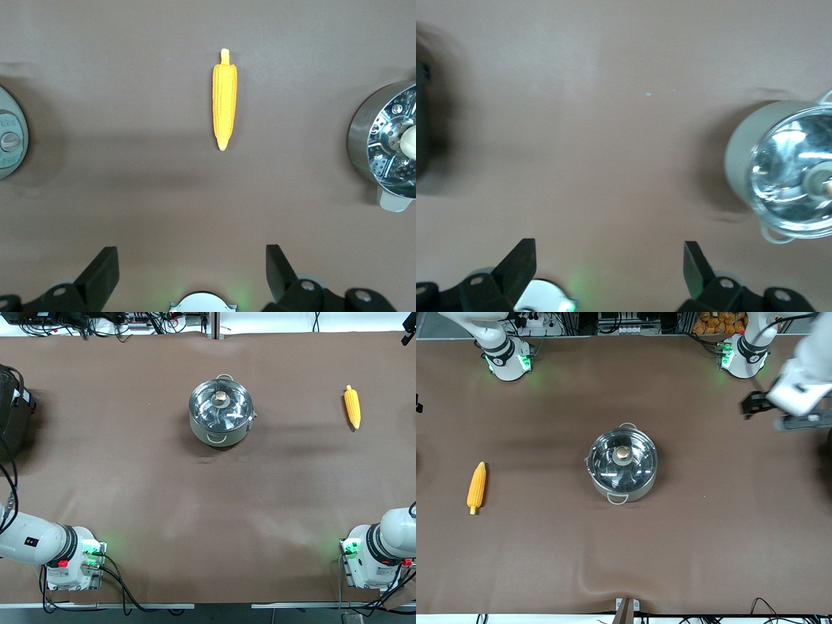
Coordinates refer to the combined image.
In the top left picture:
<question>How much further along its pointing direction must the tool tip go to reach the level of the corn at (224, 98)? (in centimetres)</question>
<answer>35.5</answer>
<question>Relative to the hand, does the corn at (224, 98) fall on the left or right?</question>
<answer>right</answer>
